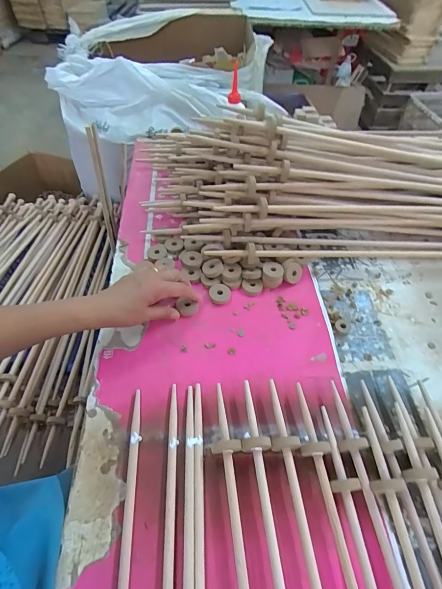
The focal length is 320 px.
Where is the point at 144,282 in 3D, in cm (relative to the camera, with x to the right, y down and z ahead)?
(-10.5, -1.7, 44.4)

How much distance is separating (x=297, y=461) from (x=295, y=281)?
0.279 meters

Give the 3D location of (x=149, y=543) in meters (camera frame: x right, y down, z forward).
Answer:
(-0.076, 0.264, 0.342)

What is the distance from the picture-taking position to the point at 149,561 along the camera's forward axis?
13.14 inches

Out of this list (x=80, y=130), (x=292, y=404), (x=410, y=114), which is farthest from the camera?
(x=410, y=114)

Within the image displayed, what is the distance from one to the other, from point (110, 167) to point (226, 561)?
893 millimetres

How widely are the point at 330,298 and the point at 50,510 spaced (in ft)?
1.548

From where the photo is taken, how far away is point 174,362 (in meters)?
0.463

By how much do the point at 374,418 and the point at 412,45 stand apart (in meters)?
2.079

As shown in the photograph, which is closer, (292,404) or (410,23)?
(292,404)

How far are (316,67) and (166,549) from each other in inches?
86.49

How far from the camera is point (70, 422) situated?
0.626 meters

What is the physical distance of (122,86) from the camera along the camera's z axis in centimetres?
81.4

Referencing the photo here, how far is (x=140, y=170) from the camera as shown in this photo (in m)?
0.727

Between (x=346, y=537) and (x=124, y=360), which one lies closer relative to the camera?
(x=346, y=537)

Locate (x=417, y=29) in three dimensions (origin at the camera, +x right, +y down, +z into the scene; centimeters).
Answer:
(101.0, -136.0, 165.8)

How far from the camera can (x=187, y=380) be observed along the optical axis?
0.447 m

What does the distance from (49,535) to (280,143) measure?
611 millimetres

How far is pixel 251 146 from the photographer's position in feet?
1.781

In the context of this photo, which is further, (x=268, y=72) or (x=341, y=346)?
(x=268, y=72)

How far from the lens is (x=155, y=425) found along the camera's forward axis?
40.8cm

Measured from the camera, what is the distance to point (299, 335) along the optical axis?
498 mm

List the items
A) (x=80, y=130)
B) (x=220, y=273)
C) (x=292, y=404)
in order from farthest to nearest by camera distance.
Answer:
(x=80, y=130) → (x=220, y=273) → (x=292, y=404)
